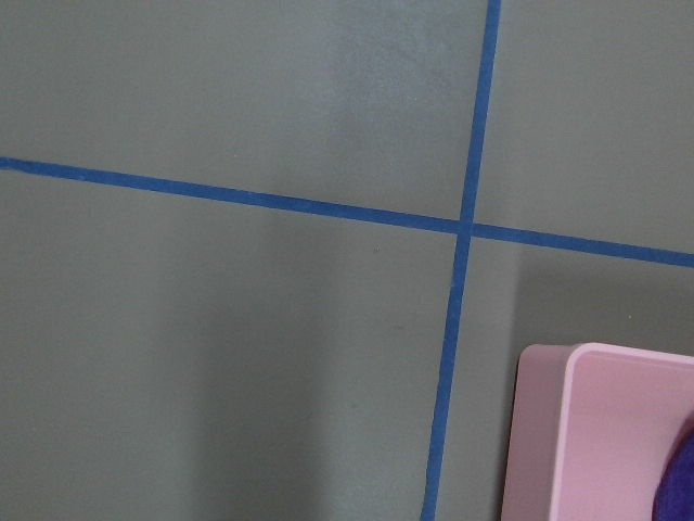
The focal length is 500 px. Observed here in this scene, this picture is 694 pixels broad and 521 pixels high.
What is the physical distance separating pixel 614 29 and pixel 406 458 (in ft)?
1.166

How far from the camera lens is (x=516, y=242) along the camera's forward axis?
369mm

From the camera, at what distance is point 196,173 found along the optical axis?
0.376 meters

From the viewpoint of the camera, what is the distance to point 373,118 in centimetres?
37.7

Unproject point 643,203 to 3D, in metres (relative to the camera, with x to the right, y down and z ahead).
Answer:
(0.218, -0.041, 0.369)

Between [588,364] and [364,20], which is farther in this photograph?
[364,20]

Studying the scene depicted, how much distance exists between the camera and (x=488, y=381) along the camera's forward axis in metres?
0.362

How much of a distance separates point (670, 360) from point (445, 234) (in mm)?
162

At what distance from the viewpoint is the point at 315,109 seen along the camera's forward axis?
378 millimetres

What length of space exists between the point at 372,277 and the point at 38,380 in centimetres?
25.5

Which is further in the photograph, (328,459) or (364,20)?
(364,20)

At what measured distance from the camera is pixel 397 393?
0.362 metres

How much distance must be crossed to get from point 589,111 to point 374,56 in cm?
16.6

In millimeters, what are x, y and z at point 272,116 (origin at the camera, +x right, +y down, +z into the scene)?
(-57, -107, 378)

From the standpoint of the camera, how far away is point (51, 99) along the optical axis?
382 mm

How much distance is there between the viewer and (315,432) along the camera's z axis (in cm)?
36.1

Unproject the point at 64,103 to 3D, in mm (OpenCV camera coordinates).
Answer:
(-216, -118, 381)

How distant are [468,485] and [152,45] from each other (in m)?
0.402

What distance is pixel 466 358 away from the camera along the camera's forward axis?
1.191 ft

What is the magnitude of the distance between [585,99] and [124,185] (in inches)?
13.82
